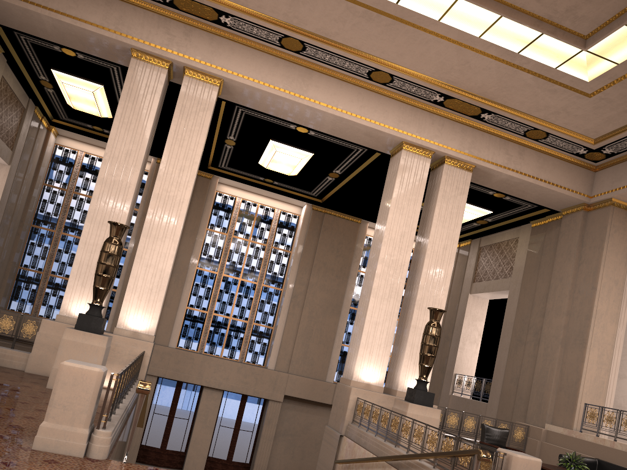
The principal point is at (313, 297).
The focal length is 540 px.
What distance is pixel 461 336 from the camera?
1714cm

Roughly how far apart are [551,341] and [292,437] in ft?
29.2

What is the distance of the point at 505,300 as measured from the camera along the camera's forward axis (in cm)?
2059

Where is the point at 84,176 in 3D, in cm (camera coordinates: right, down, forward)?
(-720, -379, 1699)

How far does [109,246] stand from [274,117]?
5142 mm

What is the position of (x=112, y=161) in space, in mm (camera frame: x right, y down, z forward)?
(-3791, -2566, 10200)

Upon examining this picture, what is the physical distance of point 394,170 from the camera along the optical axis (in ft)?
39.2

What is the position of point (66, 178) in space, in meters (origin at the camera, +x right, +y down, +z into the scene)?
(-7.72, -3.70, 16.86)

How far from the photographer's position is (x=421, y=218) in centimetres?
1245

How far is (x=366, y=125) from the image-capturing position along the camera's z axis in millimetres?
11366

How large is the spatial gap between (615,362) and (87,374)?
12215 mm

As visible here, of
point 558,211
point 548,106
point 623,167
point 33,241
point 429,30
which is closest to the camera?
point 429,30

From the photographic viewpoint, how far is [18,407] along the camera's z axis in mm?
6395

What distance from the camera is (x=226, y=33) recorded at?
10.7 metres

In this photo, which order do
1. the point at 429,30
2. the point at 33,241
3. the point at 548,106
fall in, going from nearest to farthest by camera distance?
the point at 429,30
the point at 548,106
the point at 33,241

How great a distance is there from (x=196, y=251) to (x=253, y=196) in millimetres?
2816

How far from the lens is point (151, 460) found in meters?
16.6

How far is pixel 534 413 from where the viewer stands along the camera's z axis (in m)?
12.7

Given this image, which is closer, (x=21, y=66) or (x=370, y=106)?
(x=370, y=106)

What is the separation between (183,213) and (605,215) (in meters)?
9.34

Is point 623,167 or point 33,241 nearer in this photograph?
point 623,167

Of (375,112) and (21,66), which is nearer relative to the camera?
(375,112)

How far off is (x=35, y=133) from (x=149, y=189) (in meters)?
3.42
